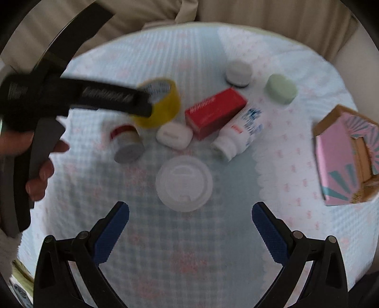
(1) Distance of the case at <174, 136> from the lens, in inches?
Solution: 8.7 in
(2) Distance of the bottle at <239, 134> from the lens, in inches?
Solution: 7.4 in
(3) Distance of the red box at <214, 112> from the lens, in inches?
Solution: 8.1 in
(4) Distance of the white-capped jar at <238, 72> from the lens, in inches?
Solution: 9.1 in
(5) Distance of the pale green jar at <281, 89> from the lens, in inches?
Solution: 8.5 in
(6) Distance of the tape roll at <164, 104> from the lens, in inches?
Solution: 8.3 in
